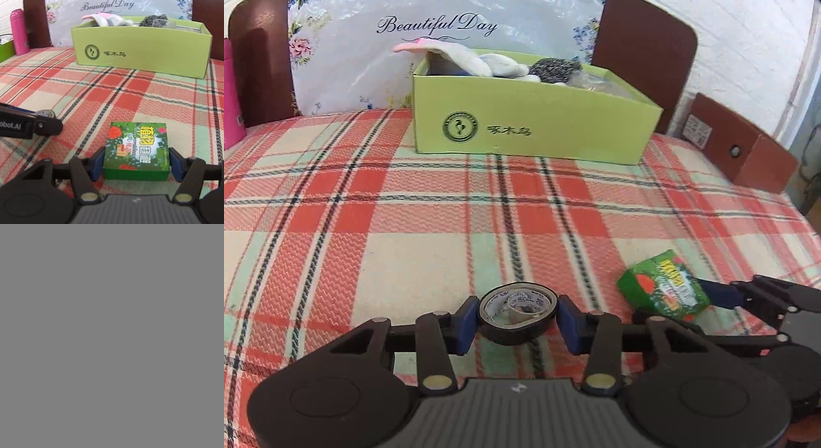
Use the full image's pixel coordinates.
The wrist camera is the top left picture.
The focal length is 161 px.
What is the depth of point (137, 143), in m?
0.14
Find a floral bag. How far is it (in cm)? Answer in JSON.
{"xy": [118, 4], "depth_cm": 37.1}
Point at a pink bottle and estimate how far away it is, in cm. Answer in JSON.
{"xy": [19, 32], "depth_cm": 44.2}
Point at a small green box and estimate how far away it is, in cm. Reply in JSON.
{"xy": [137, 151], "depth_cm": 12.9}
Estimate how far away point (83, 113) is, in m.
0.21
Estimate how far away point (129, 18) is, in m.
0.38
